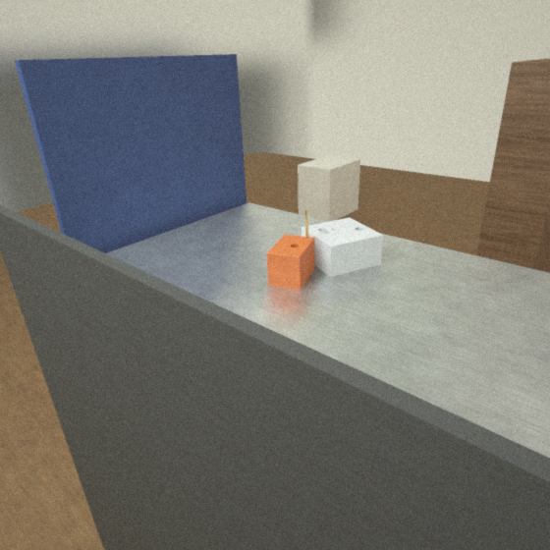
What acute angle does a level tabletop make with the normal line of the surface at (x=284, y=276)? about 0°
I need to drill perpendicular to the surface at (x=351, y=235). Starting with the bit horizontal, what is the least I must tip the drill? about 89°
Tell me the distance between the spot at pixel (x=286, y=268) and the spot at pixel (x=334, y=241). about 5.1 in
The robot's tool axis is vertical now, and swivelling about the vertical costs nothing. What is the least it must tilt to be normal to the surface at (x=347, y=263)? about 90°
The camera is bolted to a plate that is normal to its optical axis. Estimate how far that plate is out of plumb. about 26°
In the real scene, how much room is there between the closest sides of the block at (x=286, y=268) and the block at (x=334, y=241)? about 0.3 in
